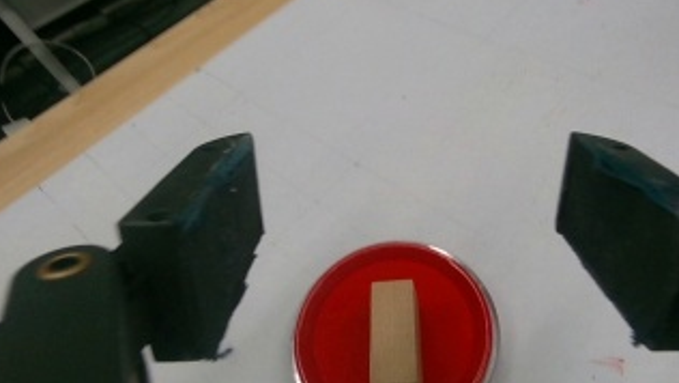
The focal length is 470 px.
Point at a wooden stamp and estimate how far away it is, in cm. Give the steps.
Location: (398, 334)
Opposite edges: (370, 339), (420, 339)
Span in pixels = 420 − 370 = 50 px
Actual span ≈ 1.6 cm
Distance = focal length × actual span ÷ span in pixels = 470 × 1.6 ÷ 50 = 15.0 cm
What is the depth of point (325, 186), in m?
0.24
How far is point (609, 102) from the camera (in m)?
0.24
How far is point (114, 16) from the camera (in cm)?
141.9
